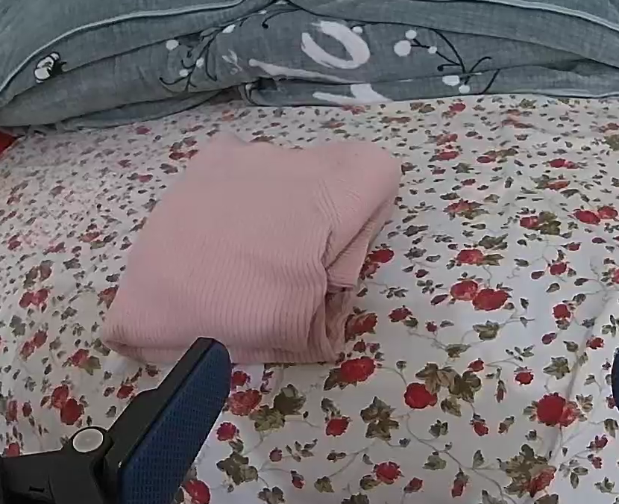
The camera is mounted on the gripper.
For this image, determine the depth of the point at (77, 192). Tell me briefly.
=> Along the camera's viewing axis, the point at (77, 192) is 58.5 centimeters out.
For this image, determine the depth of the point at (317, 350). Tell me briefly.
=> Along the camera's viewing axis, the point at (317, 350) is 28.6 centimeters out.
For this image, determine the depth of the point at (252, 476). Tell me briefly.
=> Along the camera's viewing axis, the point at (252, 476) is 25.9 centimeters out.
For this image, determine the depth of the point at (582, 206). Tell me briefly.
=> Along the camera's viewing axis, the point at (582, 206) is 34.6 centimeters out.
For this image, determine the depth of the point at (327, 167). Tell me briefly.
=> Along the camera's viewing axis, the point at (327, 167) is 38.1 centimeters out.
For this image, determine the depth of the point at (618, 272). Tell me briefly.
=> Along the camera's viewing axis, the point at (618, 272) is 26.2 centimeters out.
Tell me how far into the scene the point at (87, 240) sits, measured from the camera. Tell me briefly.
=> Relative to the camera, the point at (87, 240) sits at a depth of 48.4 centimeters.
